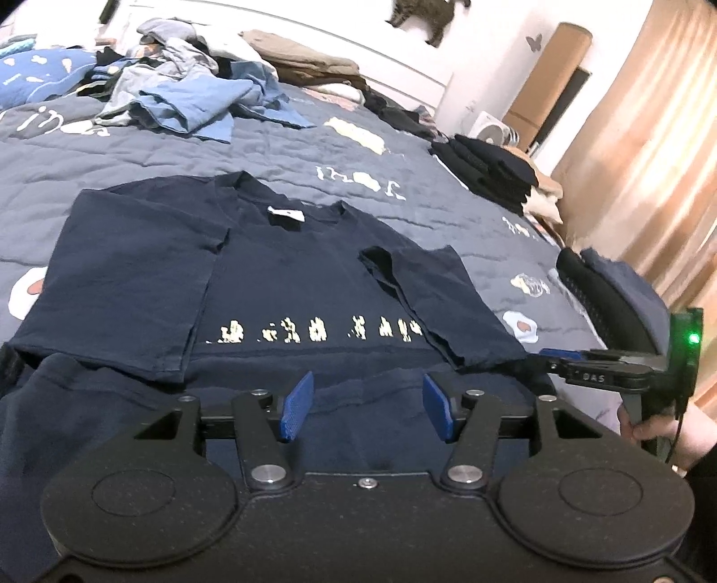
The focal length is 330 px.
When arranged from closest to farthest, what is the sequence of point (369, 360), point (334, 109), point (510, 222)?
point (369, 360), point (510, 222), point (334, 109)

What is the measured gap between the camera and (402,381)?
0.880ft

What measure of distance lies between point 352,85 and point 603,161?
1399 mm

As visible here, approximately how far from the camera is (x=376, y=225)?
0.452 metres

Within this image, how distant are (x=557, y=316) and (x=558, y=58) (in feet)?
6.722

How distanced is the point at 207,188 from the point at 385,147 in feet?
2.410

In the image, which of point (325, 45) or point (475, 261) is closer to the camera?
point (475, 261)

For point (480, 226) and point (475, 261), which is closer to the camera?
point (475, 261)

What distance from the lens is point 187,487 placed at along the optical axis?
5.0 cm

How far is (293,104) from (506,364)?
38.27 inches

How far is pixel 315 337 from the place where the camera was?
271 mm

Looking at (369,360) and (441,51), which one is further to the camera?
(441,51)

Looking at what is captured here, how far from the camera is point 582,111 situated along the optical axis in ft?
4.940

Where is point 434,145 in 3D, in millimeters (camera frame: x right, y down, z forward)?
(249, -570, 1162)

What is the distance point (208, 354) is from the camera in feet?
0.688

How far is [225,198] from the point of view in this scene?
34.2 centimetres

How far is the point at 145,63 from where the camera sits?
0.533m

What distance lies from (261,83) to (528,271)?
0.758 m

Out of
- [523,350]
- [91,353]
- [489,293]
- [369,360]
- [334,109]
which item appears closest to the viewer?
[91,353]

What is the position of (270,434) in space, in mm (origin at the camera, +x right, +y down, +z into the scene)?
(-24, 34, 76)

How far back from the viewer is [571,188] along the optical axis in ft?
5.233

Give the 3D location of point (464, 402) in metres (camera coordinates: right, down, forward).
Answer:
(0.030, 0.033, 0.099)

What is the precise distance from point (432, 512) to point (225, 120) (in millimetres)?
665
